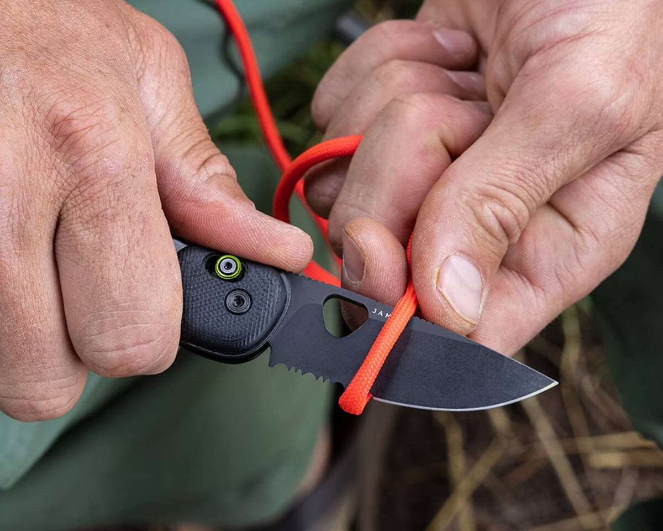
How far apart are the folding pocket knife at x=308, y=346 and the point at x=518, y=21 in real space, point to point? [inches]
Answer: 3.7
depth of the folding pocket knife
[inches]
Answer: 9.0
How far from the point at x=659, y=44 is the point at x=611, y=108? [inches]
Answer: 0.9
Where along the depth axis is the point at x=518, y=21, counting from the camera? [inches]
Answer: 9.7
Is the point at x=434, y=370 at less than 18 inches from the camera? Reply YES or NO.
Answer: YES.
